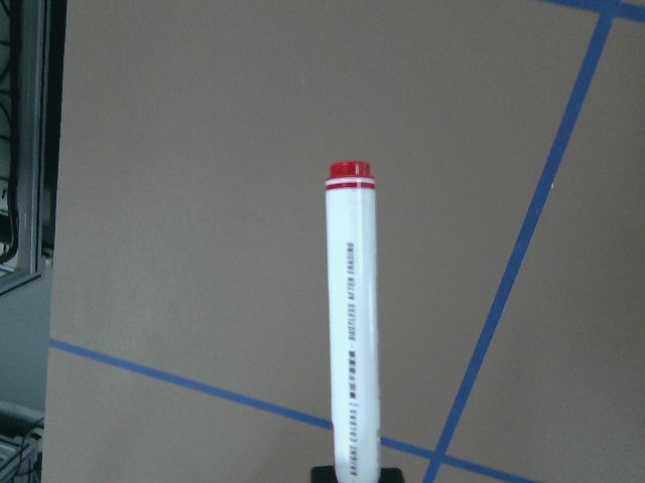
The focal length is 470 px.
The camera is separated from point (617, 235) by 36 centimetres.
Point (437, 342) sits 41 centimetres from the camera.
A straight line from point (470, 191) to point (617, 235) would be 12 centimetres long.
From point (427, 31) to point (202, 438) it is 43 centimetres.
